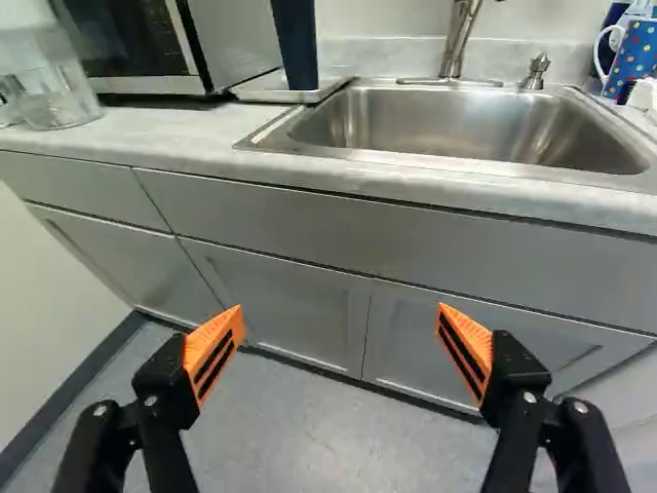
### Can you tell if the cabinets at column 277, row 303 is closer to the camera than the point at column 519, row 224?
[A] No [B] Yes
[A]

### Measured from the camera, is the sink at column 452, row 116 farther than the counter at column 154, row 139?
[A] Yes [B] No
[A]

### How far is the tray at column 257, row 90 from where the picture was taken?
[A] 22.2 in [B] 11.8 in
[A]

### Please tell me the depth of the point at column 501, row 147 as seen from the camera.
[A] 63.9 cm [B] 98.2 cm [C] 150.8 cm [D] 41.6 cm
[A]

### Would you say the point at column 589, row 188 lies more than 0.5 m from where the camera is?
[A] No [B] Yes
[A]

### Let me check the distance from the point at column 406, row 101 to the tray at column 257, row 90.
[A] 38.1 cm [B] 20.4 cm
[A]

